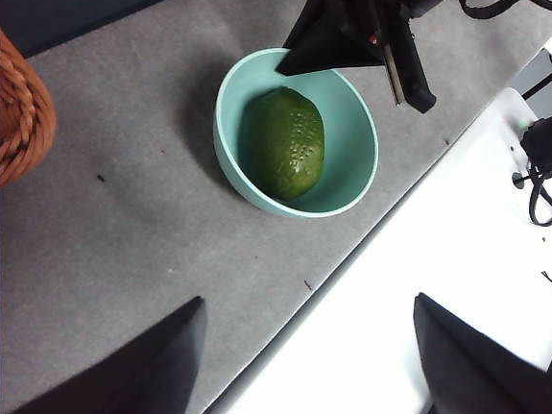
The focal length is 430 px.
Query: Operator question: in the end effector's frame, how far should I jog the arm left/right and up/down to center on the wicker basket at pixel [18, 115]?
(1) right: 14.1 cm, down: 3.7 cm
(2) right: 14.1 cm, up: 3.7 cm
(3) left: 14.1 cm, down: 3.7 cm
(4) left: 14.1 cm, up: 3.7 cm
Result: (4)
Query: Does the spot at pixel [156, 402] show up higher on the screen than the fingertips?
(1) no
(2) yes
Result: (1)
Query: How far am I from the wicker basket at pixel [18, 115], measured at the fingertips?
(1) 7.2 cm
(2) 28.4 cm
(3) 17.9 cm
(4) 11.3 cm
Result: (3)
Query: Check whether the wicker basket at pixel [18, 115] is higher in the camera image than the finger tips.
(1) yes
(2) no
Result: (1)
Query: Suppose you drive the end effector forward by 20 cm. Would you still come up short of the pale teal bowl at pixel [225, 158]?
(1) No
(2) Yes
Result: (1)
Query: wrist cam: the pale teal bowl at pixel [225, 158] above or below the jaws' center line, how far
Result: up: 0.3 cm
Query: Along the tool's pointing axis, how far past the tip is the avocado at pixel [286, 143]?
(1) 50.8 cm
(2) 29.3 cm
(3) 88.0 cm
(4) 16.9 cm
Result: (4)
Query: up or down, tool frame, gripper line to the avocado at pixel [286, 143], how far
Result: up: 0.9 cm
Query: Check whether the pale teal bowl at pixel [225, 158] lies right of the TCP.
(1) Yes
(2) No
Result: (2)
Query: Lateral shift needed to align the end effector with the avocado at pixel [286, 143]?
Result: left: 1.7 cm
